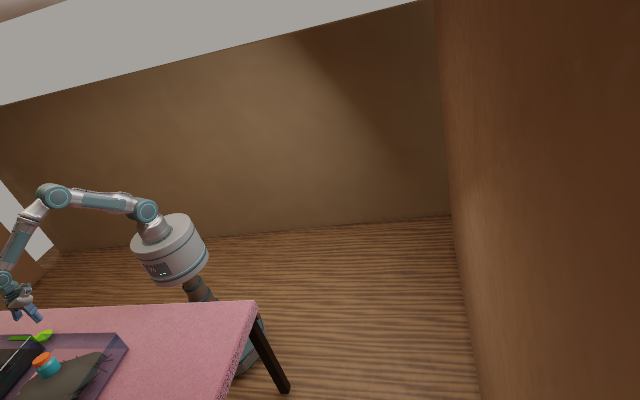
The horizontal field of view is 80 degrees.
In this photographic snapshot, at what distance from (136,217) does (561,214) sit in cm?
190.6

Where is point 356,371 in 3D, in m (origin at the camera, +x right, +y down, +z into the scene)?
(0.220, 1.032, 2.287)

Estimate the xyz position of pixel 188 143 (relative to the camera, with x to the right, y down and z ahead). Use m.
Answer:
(-1.136, -0.488, 3.283)

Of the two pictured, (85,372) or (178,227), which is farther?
(178,227)

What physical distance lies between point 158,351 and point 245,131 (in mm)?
1846

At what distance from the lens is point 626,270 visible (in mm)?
279

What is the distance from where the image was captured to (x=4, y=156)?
147.04 inches

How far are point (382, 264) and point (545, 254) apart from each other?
8.311ft

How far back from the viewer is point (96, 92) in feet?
10.317

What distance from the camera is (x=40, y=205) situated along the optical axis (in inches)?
62.28

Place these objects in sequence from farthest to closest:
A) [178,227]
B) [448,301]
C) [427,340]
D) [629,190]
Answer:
[448,301], [427,340], [178,227], [629,190]

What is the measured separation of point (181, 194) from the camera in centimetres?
363.3

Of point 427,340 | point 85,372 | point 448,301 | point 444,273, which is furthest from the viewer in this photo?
point 444,273

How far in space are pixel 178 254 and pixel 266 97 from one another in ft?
4.746

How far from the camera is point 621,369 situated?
306mm

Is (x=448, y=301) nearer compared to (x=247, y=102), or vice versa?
(x=448, y=301)

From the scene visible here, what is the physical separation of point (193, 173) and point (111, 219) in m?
1.253

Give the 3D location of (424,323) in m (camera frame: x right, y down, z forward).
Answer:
(0.671, 0.793, 2.441)

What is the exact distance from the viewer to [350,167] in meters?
3.150

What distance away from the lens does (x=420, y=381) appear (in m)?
2.139

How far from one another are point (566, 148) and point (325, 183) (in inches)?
115.05

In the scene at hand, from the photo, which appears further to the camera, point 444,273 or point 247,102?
point 247,102

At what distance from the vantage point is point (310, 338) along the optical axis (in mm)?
2569
